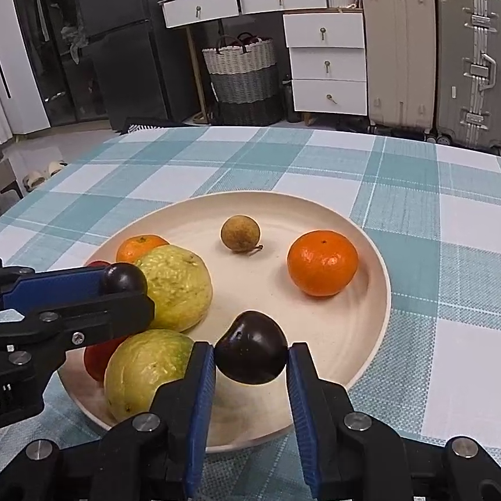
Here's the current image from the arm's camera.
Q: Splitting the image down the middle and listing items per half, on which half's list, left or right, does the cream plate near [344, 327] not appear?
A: left
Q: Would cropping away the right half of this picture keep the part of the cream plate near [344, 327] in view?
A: no
